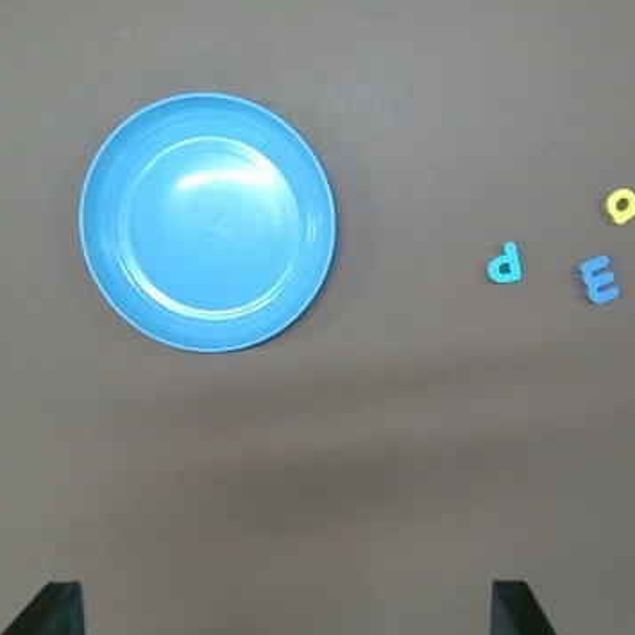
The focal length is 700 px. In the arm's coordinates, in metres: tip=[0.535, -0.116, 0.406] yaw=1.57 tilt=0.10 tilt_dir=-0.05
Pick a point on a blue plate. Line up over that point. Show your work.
Blue plate: pixel (206, 201)
Going straight down, the gripper lands at: (322, 316)
Error right in the image ~ -0.089 m
Error up in the image ~ 0.096 m
Image right, in the arm's axes = (cos(yaw), sin(yaw)) = (cos(1.57), sin(1.57)) = (0.001, 1.000)
Image up, in the arm's axes = (-sin(yaw), cos(yaw)) = (-1.000, 0.001)
Move = error right * image right + error up * image up = -0.089 * (0.001, 1.000) + 0.096 * (-1.000, 0.001) = (-0.096, -0.089) m
Goal = tip + move = (0.535, -0.116) + (-0.096, -0.089) = (0.439, -0.205) m
Distance to move = sqrt((-0.096)**2 + (-0.089)**2) = 0.131 m
Lined up before the move (within 0.02 m)? 0.131 >= 0.02, so no
